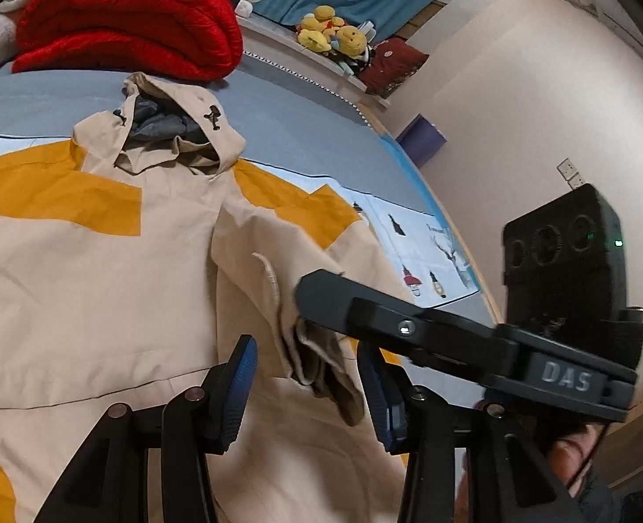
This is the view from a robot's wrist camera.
[request] Tell me the distance from the viewpoint to point column 299, row 97. Give it in mm.
[reply] 835
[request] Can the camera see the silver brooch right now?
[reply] Nope.
[request] Locate a bed with one point.
[reply] column 301, row 116
